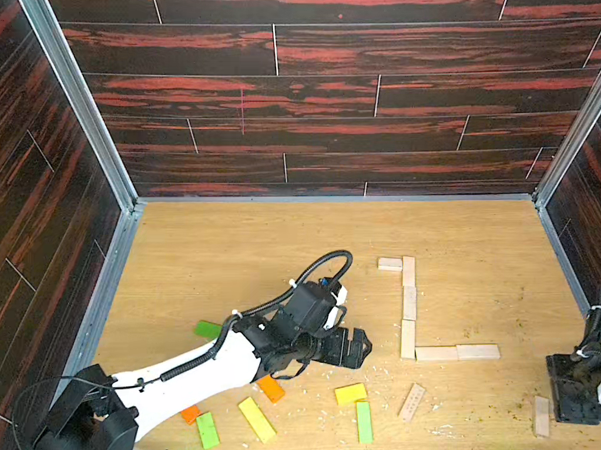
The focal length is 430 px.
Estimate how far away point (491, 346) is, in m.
0.93
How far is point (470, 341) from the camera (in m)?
0.96
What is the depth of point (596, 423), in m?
0.69
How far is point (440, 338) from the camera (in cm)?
95.4
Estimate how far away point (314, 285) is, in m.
0.67
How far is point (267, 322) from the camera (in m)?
0.63
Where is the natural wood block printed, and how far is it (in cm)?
(413, 402), 85.2 cm
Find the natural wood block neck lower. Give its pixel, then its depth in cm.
(409, 297), 100.6 cm
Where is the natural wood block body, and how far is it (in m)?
(408, 326), 0.960 m
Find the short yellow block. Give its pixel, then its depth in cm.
(352, 393), 86.6 cm
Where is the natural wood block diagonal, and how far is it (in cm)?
(434, 353), 91.5 cm
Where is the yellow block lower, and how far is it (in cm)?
(252, 412), 84.4 cm
